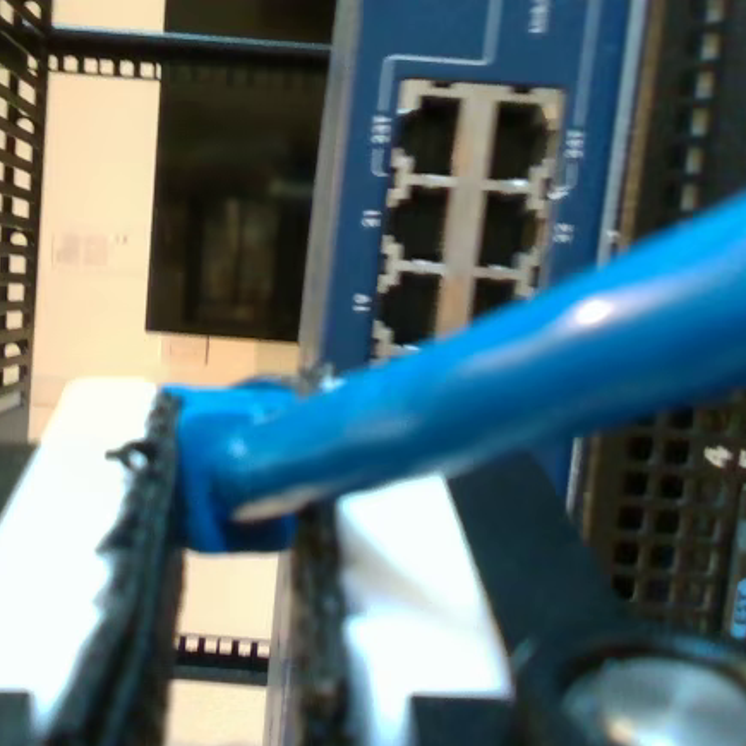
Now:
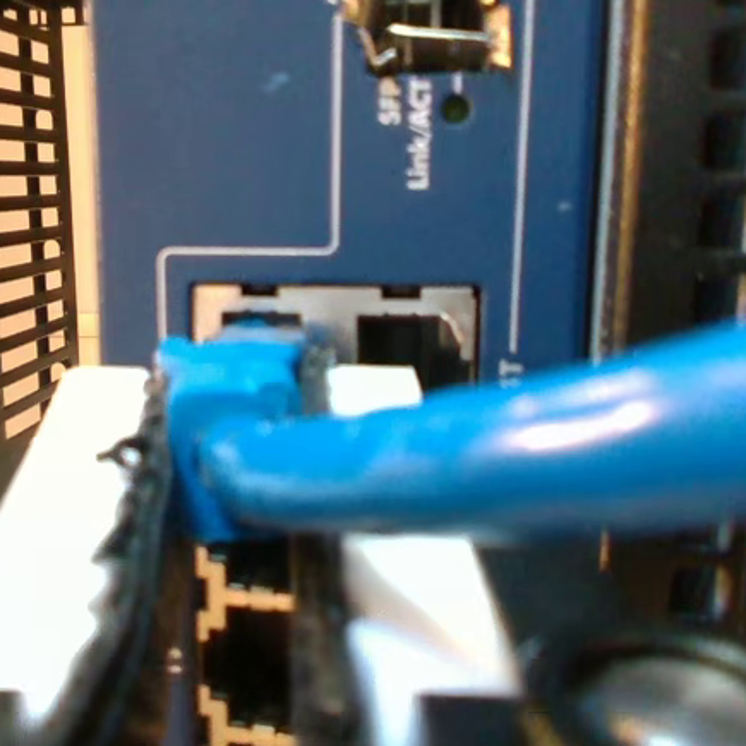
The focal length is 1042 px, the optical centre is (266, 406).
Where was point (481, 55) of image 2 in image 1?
out of view
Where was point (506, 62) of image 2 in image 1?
out of view
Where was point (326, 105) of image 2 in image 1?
out of view
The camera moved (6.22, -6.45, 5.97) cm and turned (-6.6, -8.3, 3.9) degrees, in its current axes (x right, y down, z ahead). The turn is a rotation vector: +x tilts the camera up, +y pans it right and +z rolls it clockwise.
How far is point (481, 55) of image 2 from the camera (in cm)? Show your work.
Same point in image 1: out of view, so can't triangulate
Depth ≈ 9.3 cm
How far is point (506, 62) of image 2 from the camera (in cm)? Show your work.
Same point in image 1: out of view, so can't triangulate
Depth ≈ 9.3 cm
